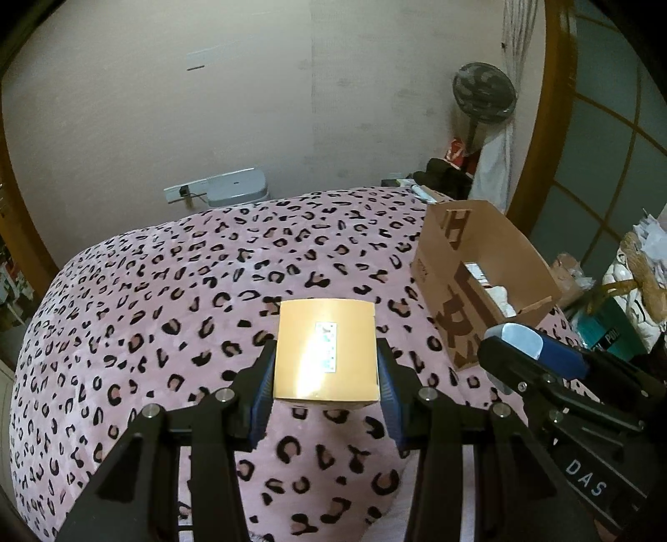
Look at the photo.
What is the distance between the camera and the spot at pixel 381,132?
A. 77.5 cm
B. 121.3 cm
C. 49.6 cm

B. 121.3 cm

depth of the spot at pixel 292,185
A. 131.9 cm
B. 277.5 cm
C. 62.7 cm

A. 131.9 cm

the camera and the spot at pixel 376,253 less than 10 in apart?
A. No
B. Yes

A. No

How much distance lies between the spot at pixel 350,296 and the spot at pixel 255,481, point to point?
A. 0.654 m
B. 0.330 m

B. 0.330 m

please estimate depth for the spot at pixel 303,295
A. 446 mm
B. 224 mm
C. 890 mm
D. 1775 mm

A. 446 mm

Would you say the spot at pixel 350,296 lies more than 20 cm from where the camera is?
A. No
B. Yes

B. Yes

